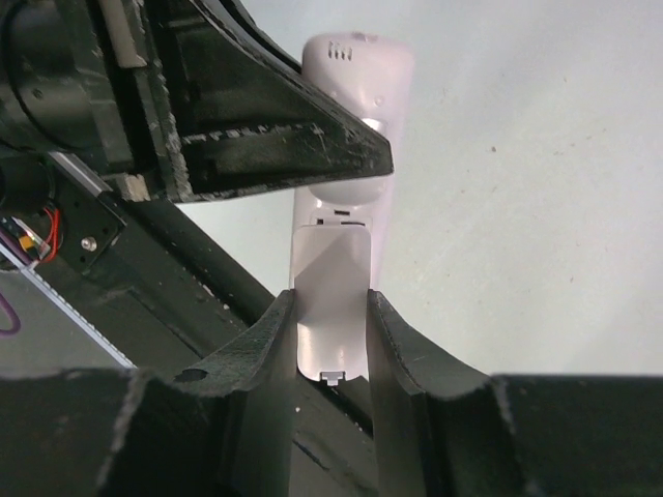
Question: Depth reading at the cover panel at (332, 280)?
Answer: It's 15.1 cm away.

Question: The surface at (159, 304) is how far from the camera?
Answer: Roughly 42.0 cm from the viewpoint.

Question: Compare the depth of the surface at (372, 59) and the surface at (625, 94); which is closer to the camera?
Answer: The surface at (372, 59) is nearer.

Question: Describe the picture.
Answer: Two dark gripper fingers hold a pale plastic cover against the back of a white handheld device, while another black robotic gripper reaches in from the upper left above a light surface.

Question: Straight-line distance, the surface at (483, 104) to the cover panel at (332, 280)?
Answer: 29.9 cm

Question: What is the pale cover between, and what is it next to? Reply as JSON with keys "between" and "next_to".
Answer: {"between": "two dark gripper fingers", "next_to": "white handheld device"}

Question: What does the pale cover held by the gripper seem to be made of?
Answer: It seems to be made of smooth plastic.

